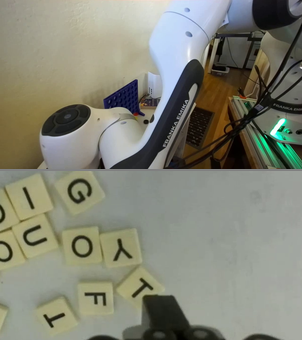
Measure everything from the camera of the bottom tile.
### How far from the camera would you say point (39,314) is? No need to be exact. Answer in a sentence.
The z-distance from the camera to point (39,314) is 20 cm.

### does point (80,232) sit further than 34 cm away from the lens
no

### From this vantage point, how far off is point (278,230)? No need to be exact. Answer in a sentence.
The range from the camera to point (278,230) is 19 cm.

